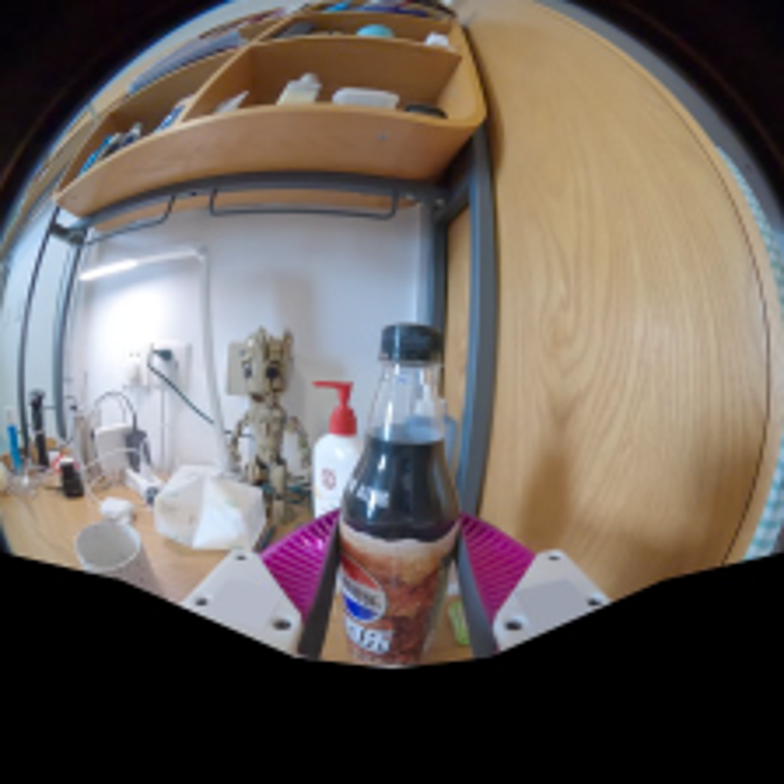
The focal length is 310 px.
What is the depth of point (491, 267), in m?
0.362
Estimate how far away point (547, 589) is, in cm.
6.8
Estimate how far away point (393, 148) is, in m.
0.322
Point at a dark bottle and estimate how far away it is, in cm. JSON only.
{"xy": [400, 509], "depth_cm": 9.9}
